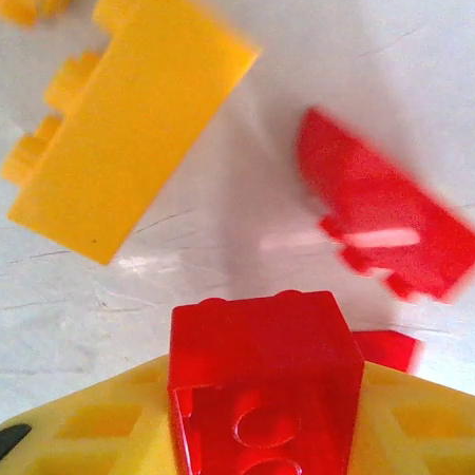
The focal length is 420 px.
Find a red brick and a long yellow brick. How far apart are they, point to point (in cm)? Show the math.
Red brick: at (266, 375), depth ≈ 6.6 cm
Long yellow brick: at (127, 126), depth ≈ 6.7 cm
Gap across the image ≈ 4.6 cm
Depth gap = 6.7 - 6.6 = 0.1 cm
Straight-line distance = sqrt(gap across the image^2 + depth gap^2) = sqrt(4.6^2 + 0.1^2) = 4.6 cm
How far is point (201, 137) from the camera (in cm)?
10.2
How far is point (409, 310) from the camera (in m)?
0.14
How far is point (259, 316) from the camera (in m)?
0.08
